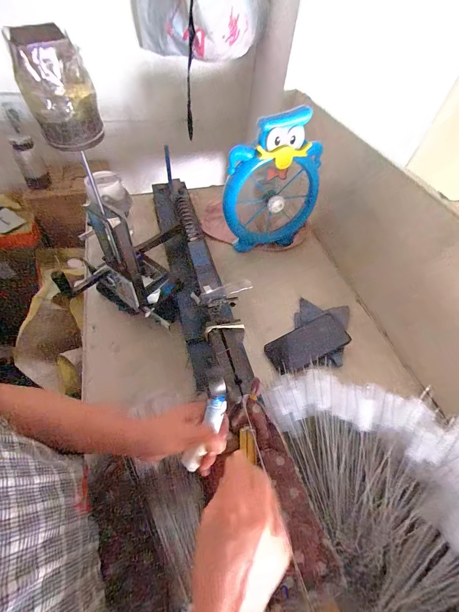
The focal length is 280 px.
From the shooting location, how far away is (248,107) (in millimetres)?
1121

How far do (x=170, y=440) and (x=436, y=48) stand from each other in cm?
149.3

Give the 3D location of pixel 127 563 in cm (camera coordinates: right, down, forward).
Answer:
(-12.8, 32.2, 35.9)

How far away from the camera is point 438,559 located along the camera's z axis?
0.338 meters

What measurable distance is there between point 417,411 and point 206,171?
1387 mm

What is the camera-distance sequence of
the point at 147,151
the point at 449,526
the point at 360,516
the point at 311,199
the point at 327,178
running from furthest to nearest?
the point at 147,151, the point at 327,178, the point at 311,199, the point at 360,516, the point at 449,526

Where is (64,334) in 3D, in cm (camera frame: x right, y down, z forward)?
(-39.1, 6.5, 66.2)

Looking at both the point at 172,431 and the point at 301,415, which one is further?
the point at 301,415

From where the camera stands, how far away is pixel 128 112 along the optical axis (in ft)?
3.731

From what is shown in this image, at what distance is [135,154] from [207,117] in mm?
445

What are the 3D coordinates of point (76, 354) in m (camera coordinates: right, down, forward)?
(-0.352, 0.110, 0.648)

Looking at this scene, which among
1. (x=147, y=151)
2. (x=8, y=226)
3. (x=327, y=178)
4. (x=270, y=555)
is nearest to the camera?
(x=270, y=555)

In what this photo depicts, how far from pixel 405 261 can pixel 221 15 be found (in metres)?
0.720

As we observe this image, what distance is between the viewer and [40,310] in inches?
25.90

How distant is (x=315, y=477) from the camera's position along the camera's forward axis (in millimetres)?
410

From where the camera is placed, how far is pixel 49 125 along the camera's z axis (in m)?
0.263

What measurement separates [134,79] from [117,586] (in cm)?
130.1

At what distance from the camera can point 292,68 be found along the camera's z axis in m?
0.771

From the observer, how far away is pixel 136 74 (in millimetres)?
946

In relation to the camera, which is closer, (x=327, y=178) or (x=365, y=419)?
(x=365, y=419)

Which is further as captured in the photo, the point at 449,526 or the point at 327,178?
the point at 327,178

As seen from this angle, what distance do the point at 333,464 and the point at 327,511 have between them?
2.47 inches

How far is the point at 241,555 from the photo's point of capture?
8.66 inches
